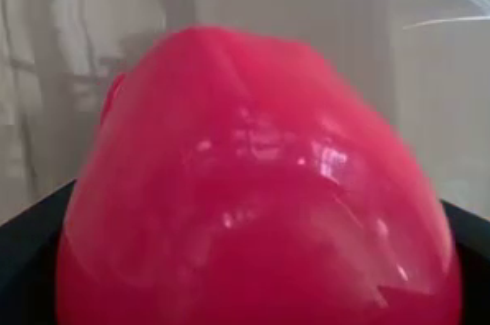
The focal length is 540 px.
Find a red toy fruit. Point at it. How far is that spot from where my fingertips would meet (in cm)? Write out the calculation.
Where the fingertips would meet: at (237, 200), depth ≈ 10.9 cm
Red toy fruit: at (260, 219), depth ≈ 6.5 cm
Forward = object depth − fingertip depth = 6.5 − 10.9 = -4.4 cm
Right of the fingertips ≈ -0.1 cm
Down from the fingertips ≈ -0.5 cm
Straight-line distance = √(forward² + right² + down²) = √((-4.4)² + (-0.1)² + (-0.5)²) = 4.4 cm
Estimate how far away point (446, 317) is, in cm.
6.8
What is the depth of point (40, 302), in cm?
7.3
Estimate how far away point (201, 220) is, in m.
0.07
